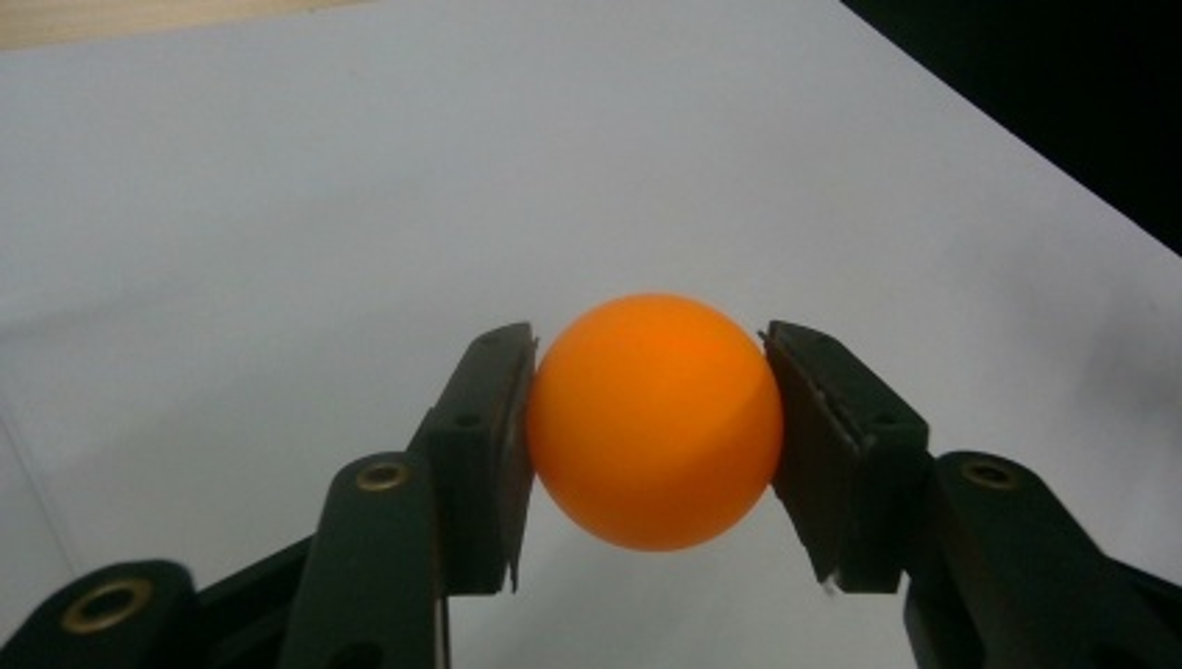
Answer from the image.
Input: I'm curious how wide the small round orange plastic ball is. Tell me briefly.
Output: The small round orange plastic ball measures 0.034 m across.
